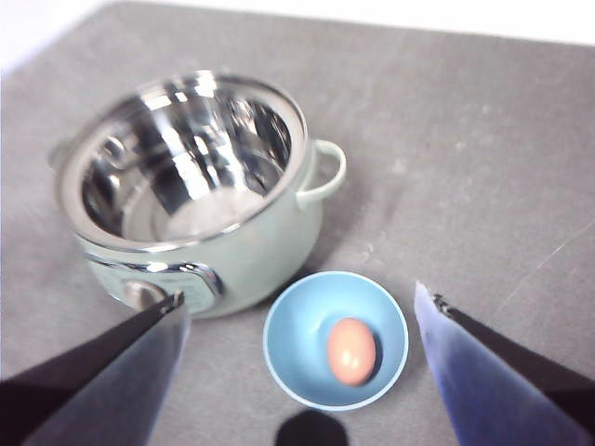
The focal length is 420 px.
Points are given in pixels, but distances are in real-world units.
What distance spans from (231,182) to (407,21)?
0.464 meters

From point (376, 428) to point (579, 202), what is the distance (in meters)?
0.332

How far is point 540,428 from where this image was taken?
0.072 meters

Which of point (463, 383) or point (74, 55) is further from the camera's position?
point (74, 55)

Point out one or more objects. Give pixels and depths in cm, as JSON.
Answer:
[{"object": "egg", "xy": [351, 350], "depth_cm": 35.5}, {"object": "plate", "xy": [297, 344], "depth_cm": 38.7}, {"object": "steamer", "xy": [186, 186], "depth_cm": 48.6}]

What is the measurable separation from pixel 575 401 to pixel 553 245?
0.426 meters

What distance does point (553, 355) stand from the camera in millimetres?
369

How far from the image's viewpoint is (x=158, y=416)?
10.2 cm

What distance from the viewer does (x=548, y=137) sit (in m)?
0.532

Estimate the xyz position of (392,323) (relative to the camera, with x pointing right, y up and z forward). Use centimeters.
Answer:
(7.6, -8.9, 36.5)

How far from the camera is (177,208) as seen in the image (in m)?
0.482

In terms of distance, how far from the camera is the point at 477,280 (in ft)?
1.388

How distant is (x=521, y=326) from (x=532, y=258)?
7.9 cm

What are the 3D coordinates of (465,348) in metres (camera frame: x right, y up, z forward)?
(0.037, -0.030, 0.098)

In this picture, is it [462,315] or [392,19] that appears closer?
[462,315]

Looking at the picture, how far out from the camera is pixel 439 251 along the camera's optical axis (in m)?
0.449

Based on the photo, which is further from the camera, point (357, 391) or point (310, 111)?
point (310, 111)

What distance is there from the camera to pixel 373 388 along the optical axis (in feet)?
1.093
